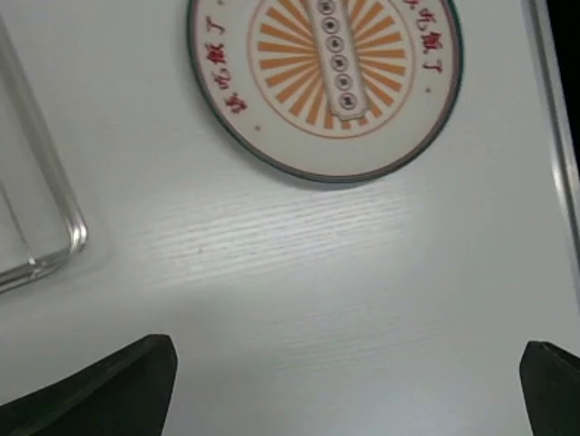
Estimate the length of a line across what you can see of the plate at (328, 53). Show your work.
Actual size: about 20.6 cm
Edge pixels: (188, 44), (461, 44)
Size in the image = 461 - 188 = 273 px
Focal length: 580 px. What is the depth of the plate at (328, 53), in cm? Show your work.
Distance from the camera = focal length * actual size / size in the image = 580 * 20.6 / 273 = 43.8 cm
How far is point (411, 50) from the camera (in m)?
0.447
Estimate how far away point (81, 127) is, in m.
0.381
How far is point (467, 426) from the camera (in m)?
0.452
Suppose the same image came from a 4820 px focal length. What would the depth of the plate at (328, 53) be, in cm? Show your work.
Distance from the camera = focal length * actual size / size in the image = 4820 * 20.6 / 273 = 363.7 cm
